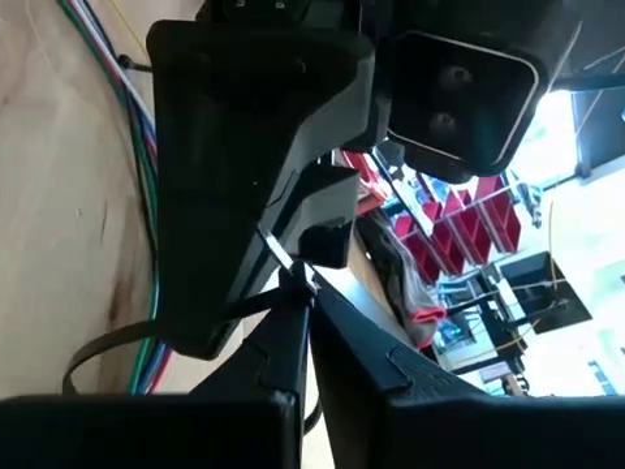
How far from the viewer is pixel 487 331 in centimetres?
337.0

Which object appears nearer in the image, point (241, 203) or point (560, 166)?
point (241, 203)

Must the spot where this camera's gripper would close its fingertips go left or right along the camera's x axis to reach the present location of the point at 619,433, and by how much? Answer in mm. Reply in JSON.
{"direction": "right", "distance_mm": 25}

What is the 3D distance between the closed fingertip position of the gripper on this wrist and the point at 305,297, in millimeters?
14

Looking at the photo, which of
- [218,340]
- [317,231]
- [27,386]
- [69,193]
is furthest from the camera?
[317,231]

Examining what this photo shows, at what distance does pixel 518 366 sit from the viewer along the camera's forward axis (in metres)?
3.18

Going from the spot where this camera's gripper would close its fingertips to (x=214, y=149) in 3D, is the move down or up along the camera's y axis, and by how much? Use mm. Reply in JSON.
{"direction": "up", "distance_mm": 40}

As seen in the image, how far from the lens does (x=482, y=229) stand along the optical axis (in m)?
4.36

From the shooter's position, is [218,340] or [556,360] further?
[556,360]

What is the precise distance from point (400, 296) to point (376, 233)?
0.289ft

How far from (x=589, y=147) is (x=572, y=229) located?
75.0 centimetres

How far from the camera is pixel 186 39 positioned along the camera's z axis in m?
0.10

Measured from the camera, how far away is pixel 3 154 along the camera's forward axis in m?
0.14

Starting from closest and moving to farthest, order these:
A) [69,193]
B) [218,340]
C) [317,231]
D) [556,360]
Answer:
1. [218,340]
2. [69,193]
3. [317,231]
4. [556,360]

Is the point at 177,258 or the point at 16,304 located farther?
the point at 16,304

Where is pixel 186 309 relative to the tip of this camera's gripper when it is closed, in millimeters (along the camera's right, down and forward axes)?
(-28, -1, -17)

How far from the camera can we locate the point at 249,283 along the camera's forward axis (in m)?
0.10

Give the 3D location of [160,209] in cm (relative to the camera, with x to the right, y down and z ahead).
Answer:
(-3.8, -0.6, 10.1)

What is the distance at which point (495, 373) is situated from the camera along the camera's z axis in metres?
3.39

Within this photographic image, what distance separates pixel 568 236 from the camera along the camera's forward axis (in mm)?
4162

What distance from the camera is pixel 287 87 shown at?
108 mm

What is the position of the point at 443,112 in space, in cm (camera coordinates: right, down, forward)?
(4.3, -4.1, 14.6)

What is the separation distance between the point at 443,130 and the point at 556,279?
3416 millimetres

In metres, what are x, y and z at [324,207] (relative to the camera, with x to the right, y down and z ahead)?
(0.004, -0.009, 0.138)

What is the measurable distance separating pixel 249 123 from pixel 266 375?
2.75 inches

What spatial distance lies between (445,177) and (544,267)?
11.473 ft

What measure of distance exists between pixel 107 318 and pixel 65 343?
0.83 inches
